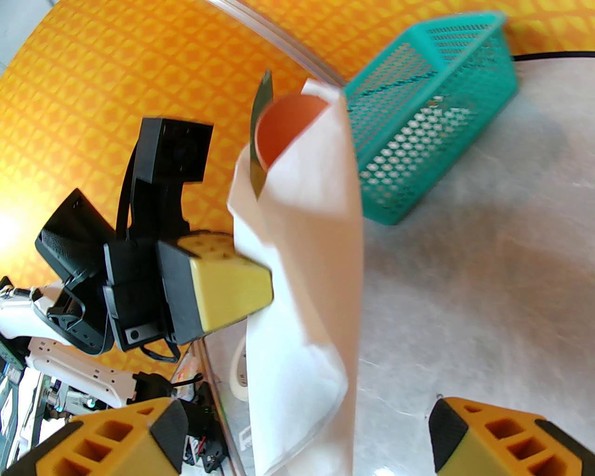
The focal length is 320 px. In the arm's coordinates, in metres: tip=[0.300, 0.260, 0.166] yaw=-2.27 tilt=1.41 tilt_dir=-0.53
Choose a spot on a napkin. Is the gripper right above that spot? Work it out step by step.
Napkin: pixel (307, 279)
Where the gripper would land: (472, 444)
Offset right in the picture ≈ 0.005 m (measured parallel to the ground, though from here the point appears left of the landing spot)
Offset up in the picture ≈ 0.054 m
Picture right, in the arm's axes = (cos(yaw), sin(yaw)) = (cos(-2.27), sin(-2.27)) = (-0.644, -0.765)
Picture up, in the arm's axes = (-sin(yaw), cos(yaw)) = (0.765, -0.644)
Move = offset right · picture right + offset up · picture up = 0.005 · (-0.644, -0.765) + 0.054 · (0.765, -0.644) = (0.038, -0.039) m
Target = tip + move = (0.300, 0.260) + (0.038, -0.039) = (0.338, 0.221) m
Length of the move = √(0.038² + (-0.039)²) = 0.054 m
Lined up (within 0.02 m)? 0.054 ≥ 0.02, so no
